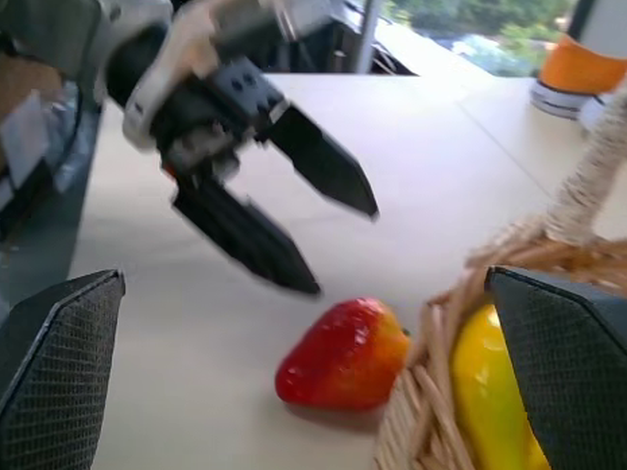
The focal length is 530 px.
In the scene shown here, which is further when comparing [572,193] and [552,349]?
[572,193]

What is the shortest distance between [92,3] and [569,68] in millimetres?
570

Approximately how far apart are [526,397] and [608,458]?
22 mm

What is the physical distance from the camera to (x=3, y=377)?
57 millimetres

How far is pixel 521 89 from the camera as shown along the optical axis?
0.725 m

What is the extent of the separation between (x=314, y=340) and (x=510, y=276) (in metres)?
0.174

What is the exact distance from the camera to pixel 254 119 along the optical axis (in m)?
0.241

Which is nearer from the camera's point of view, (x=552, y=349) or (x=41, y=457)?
(x=41, y=457)

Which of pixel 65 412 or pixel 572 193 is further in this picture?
pixel 572 193

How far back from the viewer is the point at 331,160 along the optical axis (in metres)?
0.290

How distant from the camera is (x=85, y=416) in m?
0.075

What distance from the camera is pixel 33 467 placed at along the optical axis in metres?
0.058

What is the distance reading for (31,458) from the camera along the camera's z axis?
0.190 ft

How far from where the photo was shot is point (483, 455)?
0.562 feet

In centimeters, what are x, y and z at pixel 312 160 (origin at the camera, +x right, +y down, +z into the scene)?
(-0.1, -4.0, 29.2)

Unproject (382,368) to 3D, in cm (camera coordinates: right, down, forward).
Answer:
(3.2, 6.3, 25.4)

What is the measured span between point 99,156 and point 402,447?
0.370 metres

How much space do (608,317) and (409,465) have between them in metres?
0.109

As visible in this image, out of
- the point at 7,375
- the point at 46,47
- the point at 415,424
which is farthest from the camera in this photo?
the point at 46,47

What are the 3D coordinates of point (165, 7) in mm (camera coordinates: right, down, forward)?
(-69, -105, 244)

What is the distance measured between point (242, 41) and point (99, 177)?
0.258 meters

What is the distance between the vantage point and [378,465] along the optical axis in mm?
213

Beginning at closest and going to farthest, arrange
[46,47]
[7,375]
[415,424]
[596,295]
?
[7,375], [596,295], [415,424], [46,47]
